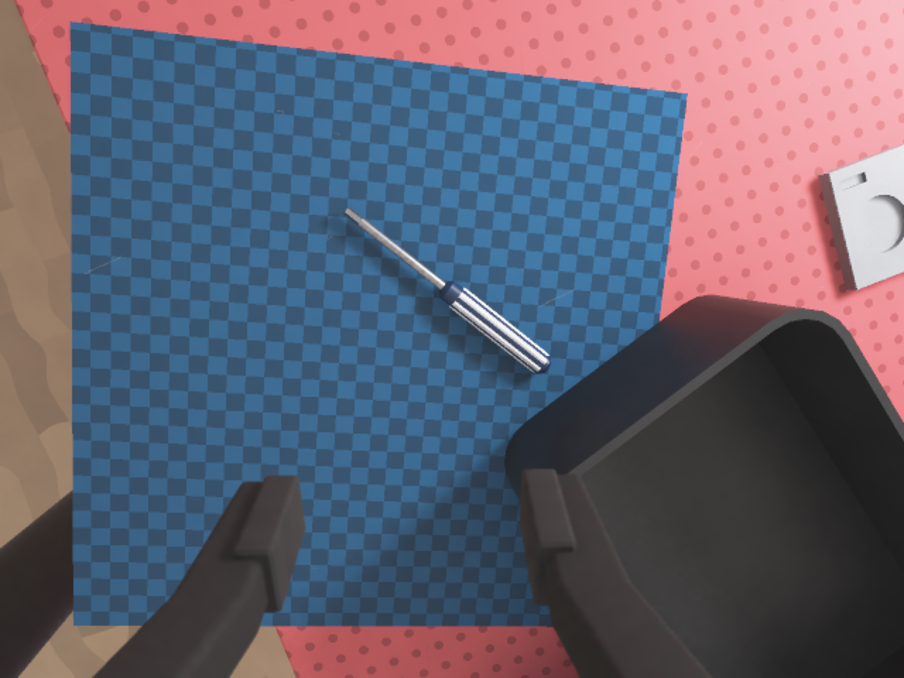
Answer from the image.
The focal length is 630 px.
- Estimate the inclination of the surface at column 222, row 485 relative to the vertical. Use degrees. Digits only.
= 90
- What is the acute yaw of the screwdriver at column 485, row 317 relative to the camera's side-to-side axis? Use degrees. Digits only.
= 38
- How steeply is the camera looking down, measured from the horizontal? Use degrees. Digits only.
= 79
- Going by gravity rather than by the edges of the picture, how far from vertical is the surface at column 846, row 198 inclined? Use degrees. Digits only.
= 89
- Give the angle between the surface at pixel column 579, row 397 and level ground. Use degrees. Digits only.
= 90
